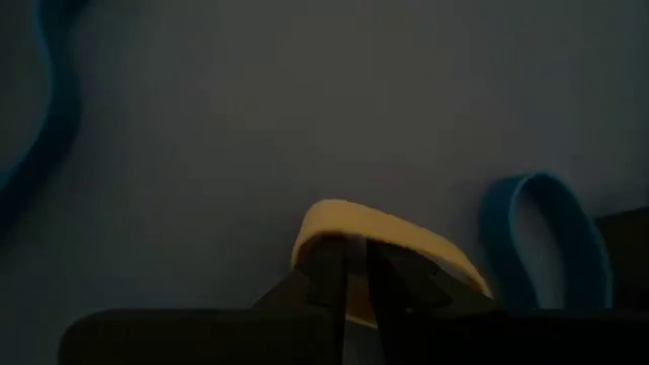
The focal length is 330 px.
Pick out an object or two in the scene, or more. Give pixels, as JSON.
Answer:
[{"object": "blue band", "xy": [543, 238]}, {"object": "tan rubber band", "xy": [386, 238]}]

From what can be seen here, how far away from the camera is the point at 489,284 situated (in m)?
0.125

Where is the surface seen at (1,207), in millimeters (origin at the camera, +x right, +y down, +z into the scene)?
(-87, 6, 87)

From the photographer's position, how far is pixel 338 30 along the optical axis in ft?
0.419

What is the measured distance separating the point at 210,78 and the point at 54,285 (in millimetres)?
78

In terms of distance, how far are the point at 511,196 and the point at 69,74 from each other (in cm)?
15.3

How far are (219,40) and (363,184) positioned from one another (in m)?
0.072

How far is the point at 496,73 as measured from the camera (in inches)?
5.67

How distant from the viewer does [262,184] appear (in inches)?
4.38

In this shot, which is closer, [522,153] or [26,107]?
[26,107]

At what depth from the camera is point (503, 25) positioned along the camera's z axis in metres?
0.150

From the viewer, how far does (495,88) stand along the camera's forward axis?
0.143 metres

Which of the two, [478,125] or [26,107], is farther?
[478,125]

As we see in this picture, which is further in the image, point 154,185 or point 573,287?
point 573,287

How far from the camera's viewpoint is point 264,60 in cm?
11.8

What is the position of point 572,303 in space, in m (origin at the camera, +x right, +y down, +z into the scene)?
(0.095, 0.046, 0.126)

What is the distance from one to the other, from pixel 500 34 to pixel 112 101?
0.160m

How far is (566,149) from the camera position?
5.80 inches
